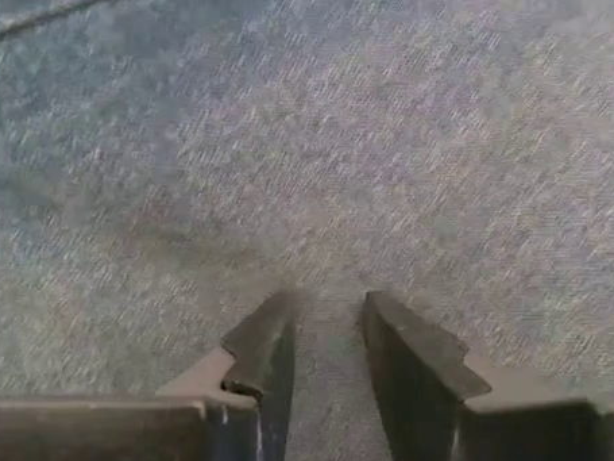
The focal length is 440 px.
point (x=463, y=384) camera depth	62 mm
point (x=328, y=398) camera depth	98 mm
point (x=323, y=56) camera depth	108 mm
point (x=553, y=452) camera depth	42 mm
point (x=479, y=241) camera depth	112 mm
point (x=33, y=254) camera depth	92 mm
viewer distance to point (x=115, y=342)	93 mm
